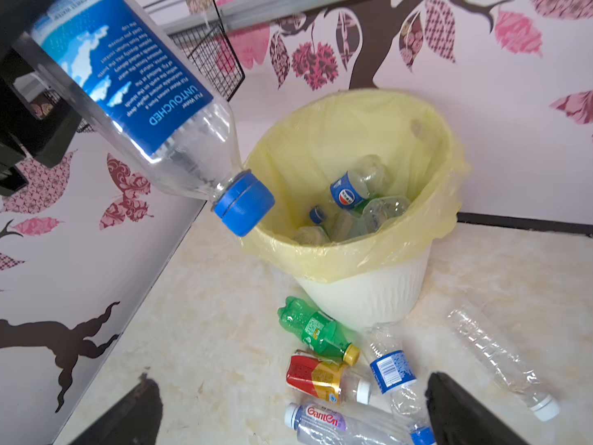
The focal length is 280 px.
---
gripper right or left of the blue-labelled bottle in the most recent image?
right

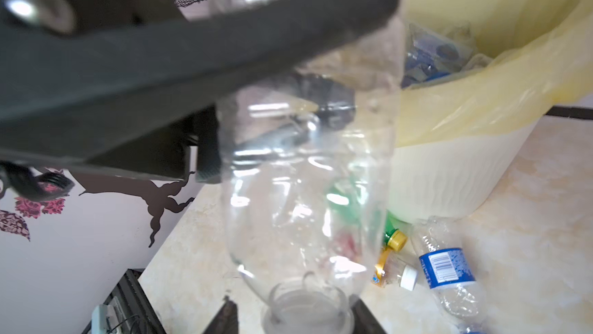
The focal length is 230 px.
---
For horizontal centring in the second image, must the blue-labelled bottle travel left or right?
left

